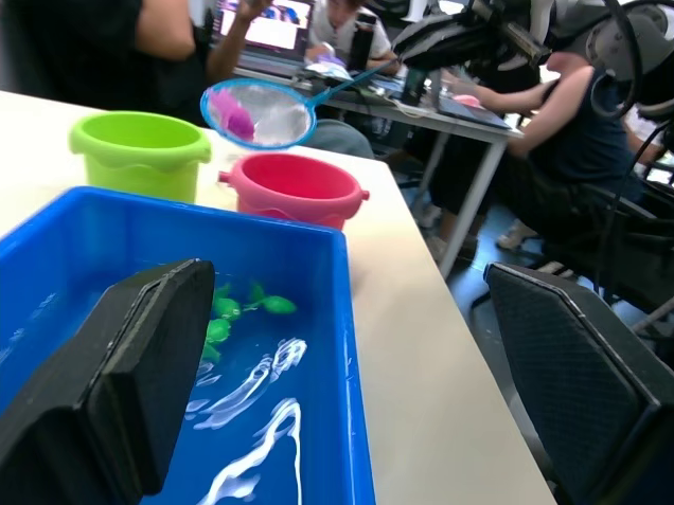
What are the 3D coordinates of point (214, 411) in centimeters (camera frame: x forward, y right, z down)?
(22.2, -6.6, 8.6)

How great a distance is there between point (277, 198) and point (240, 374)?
146mm

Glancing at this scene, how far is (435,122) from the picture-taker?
1018 mm

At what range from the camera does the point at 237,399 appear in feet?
0.758

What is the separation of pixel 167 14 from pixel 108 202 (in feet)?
2.502

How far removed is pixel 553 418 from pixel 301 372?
20.1 centimetres

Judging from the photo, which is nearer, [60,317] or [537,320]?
[537,320]

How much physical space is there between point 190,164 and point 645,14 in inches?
14.33

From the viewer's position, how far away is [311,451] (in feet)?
0.689

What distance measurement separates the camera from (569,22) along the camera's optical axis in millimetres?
311

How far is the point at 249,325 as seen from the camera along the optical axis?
11.26 inches

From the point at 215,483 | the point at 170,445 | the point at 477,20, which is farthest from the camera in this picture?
the point at 477,20

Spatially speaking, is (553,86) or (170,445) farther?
(553,86)

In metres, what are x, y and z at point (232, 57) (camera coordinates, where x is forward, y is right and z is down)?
(0.944, -0.240, -0.447)

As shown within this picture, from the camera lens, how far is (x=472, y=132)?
102.9 cm

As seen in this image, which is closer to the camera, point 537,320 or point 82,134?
point 537,320

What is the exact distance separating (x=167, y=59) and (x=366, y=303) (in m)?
0.805

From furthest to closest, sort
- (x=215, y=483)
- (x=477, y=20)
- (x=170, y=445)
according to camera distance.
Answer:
(x=477, y=20), (x=215, y=483), (x=170, y=445)

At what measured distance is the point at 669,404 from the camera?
0.053m

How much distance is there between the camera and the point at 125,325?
0.205ft

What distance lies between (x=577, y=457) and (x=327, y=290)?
0.209 metres

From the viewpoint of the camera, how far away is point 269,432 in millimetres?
218

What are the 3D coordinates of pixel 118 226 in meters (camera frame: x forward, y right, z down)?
(0.297, -0.158, -0.019)
